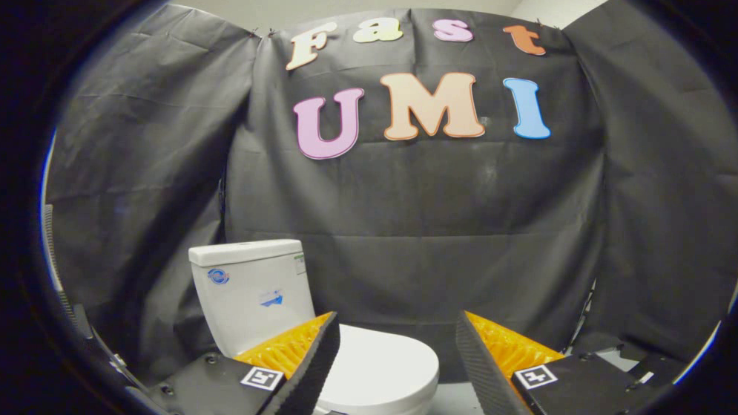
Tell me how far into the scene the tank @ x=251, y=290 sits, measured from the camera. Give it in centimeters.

55.2 cm.

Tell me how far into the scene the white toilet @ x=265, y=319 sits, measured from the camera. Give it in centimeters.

56.6 cm.

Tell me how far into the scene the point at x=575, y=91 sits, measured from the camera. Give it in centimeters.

61.6 cm.

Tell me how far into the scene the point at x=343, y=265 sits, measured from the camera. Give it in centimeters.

84.3 cm.

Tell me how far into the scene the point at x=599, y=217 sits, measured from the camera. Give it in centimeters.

60.8 cm.

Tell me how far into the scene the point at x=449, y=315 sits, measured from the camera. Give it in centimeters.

75.8 cm.

